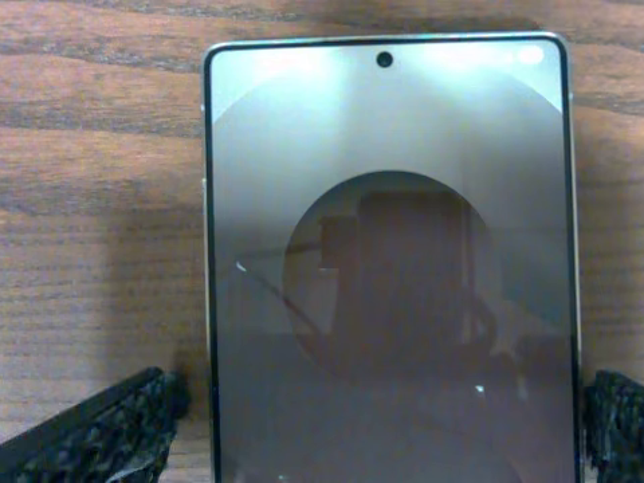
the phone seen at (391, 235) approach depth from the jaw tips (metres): 0.012
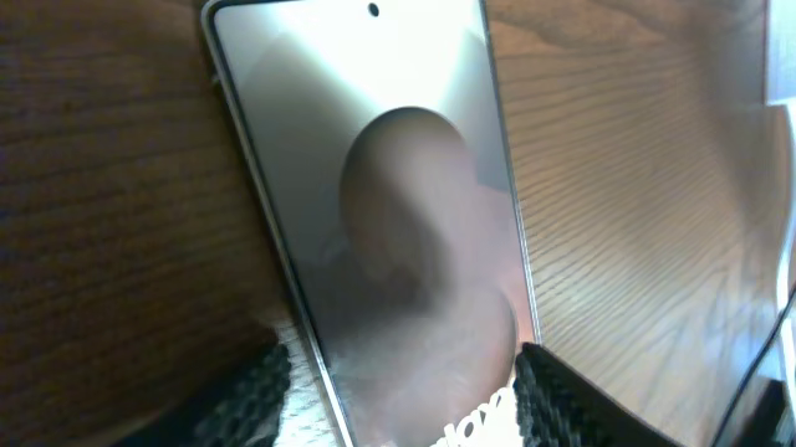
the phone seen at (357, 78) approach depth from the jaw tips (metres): 0.030
